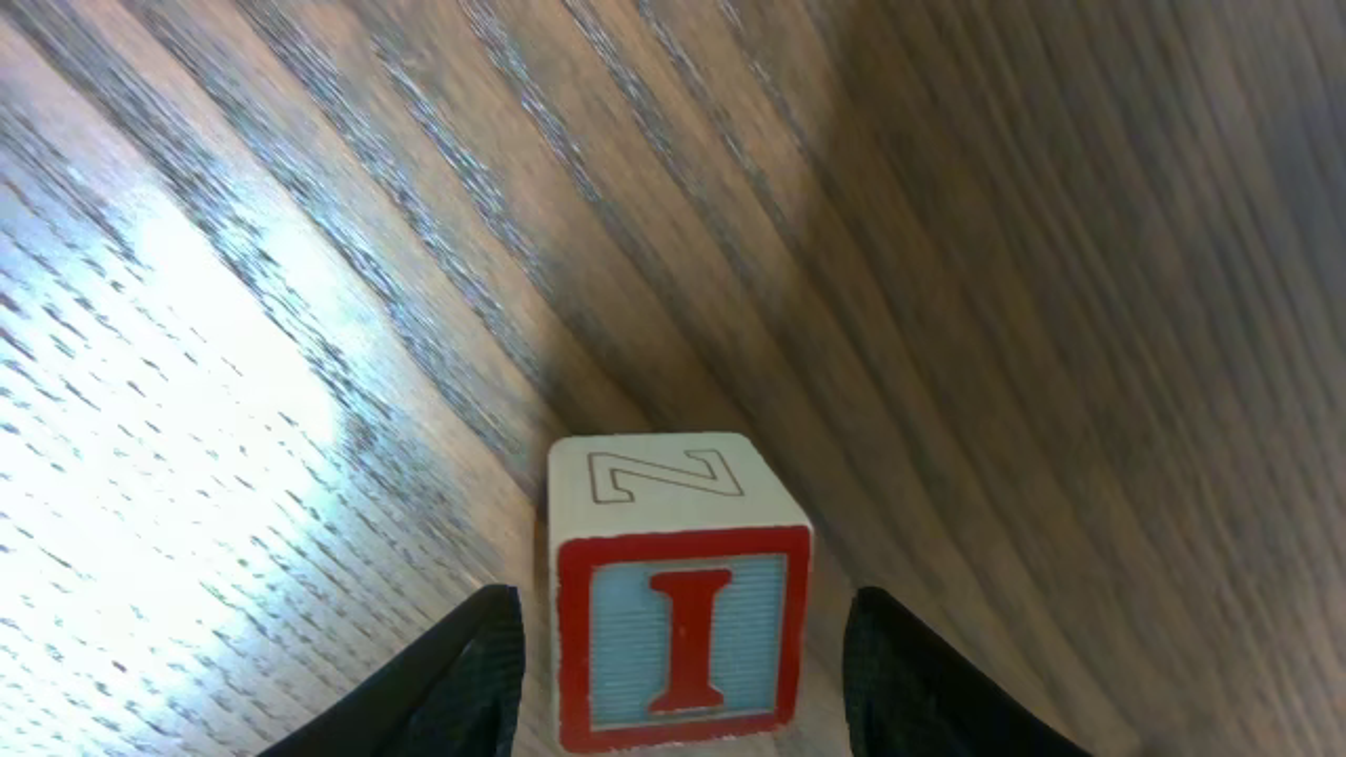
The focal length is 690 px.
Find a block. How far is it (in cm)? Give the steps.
Pixel: (680, 526)
Opposite edges: (551, 595), (807, 588)
Size in the image = sqrt((807 - 551)**2 + (595 - 588)**2) = 256 px
Real size ~ 3.0 cm
Distance = focal length * real size / size in the image = 690 * 3.0 / 256 = 8.1 cm
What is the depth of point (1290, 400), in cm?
12.8
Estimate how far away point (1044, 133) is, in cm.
10.4
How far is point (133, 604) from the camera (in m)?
0.097
